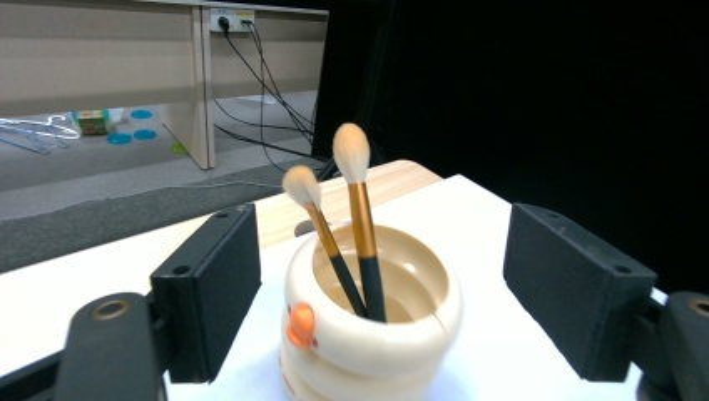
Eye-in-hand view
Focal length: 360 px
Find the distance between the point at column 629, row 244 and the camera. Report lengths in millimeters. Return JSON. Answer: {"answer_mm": 878}
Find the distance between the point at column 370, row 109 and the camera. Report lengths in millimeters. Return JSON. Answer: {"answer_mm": 1327}
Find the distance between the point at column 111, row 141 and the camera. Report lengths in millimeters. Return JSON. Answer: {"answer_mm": 1704}
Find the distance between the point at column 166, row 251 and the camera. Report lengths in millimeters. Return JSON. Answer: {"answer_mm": 340}
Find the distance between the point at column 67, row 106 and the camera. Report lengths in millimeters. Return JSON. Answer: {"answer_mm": 1189}
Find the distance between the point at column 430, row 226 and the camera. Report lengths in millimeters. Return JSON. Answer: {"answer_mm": 412}
